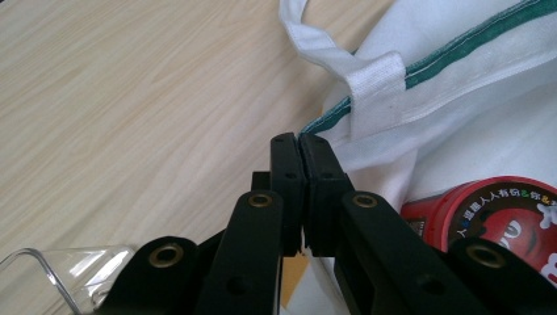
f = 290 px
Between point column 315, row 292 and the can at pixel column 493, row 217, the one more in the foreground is the can at pixel column 493, row 217.
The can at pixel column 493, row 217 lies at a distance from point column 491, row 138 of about 10.7 centimeters.
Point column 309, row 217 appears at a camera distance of 8.7 centimeters.
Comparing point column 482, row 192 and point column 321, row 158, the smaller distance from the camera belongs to point column 321, row 158.
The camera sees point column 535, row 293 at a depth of 5.1 centimeters.
